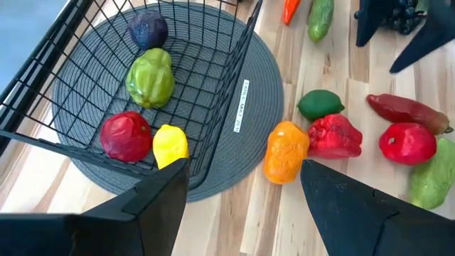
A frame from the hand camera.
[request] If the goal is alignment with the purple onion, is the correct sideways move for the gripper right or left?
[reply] left
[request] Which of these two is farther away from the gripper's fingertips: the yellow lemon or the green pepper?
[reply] the green pepper
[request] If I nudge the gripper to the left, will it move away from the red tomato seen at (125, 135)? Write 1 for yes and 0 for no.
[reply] 0
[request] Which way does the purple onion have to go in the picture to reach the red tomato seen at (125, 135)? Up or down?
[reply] down
